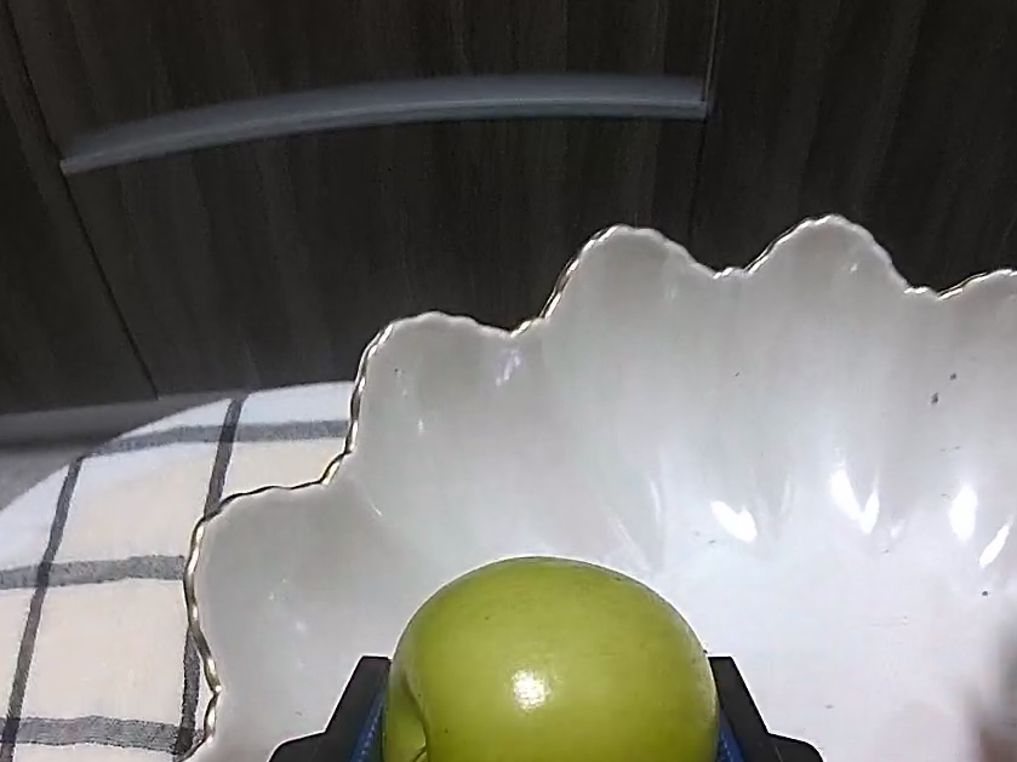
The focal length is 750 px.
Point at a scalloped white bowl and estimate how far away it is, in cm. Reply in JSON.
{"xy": [872, 479], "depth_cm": 20.7}
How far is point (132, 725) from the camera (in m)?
0.176
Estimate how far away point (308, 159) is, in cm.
57.6
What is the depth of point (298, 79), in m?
0.520
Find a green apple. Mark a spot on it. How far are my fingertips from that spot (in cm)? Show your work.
Where the fingertips would meet: at (542, 680), depth ≈ 13.1 cm
Green apple: at (549, 703), depth ≈ 8.2 cm
Ahead = object depth - fingertip depth = 8.2 - 13.1 = -4.9 cm
Right of the fingertips ≈ 0.1 cm
Down from the fingertips ≈ -1.0 cm
Straight-line distance = √(ahead² + right² + down²) = √((-4.9)² + 0.1² + (-1.0)²) = 5.0 cm
